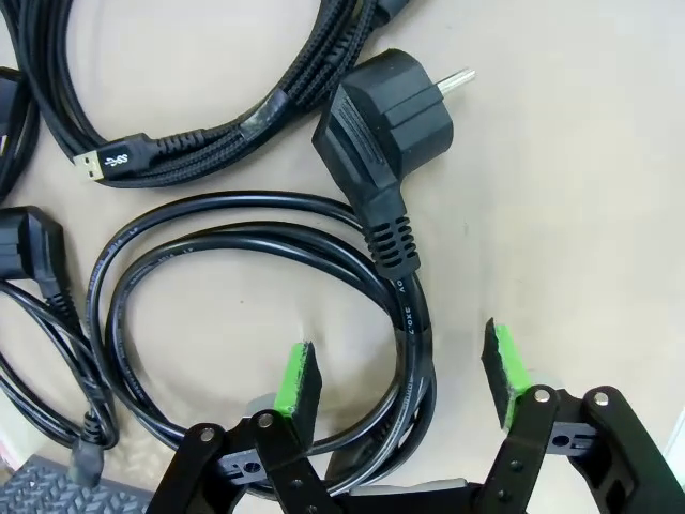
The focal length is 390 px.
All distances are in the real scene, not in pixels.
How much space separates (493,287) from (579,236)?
0.141 feet

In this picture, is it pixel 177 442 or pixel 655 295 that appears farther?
pixel 177 442

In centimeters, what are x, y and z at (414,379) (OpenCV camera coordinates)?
(2.6, 4.3, 13.6)

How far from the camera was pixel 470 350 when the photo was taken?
0.162m

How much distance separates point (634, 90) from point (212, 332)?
0.214 m

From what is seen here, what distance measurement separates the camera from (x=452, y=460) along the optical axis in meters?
0.187

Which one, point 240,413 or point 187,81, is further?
point 240,413

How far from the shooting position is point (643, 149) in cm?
12.3

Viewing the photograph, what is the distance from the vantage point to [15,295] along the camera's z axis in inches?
5.54

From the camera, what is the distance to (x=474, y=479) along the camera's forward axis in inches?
7.55

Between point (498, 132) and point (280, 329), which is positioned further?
point (280, 329)

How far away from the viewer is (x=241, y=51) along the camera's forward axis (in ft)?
0.416

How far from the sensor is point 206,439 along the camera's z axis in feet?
0.309

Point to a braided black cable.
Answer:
(172, 144)

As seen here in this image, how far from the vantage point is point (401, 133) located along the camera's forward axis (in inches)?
3.99

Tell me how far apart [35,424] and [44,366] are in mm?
78

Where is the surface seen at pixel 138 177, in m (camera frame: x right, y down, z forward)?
(-0.080, -0.033, 0.134)

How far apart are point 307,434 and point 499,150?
120 mm
